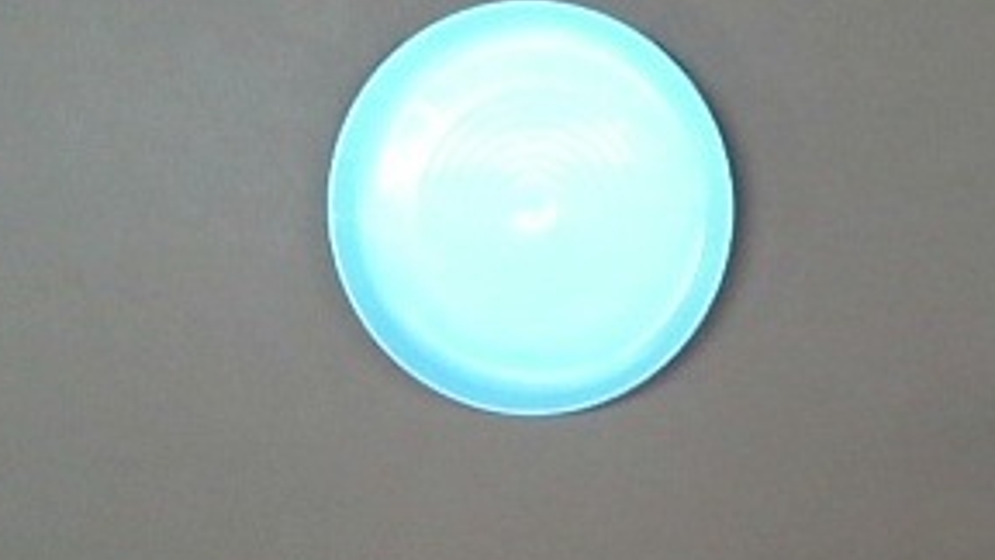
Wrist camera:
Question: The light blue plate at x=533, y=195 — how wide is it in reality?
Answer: About 7.2 in.

